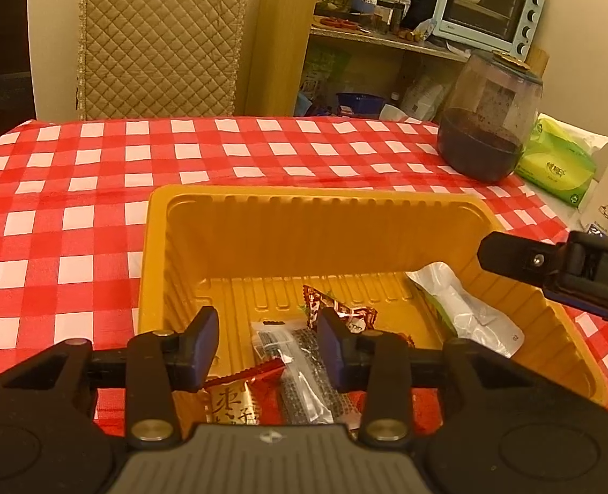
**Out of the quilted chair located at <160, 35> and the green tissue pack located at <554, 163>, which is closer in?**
That would be the green tissue pack.

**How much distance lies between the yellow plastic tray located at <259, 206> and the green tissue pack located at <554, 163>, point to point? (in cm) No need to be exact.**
About 50 cm.

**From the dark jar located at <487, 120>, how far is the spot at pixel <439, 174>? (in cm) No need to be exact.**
It's about 9 cm.

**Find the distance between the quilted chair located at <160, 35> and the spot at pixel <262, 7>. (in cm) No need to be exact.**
I'd say 36 cm.

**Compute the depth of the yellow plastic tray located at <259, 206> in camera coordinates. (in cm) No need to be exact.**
Approximately 27 cm.

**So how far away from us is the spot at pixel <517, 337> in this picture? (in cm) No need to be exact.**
That's 25 cm.

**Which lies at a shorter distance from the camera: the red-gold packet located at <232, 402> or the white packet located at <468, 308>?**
It's the red-gold packet.

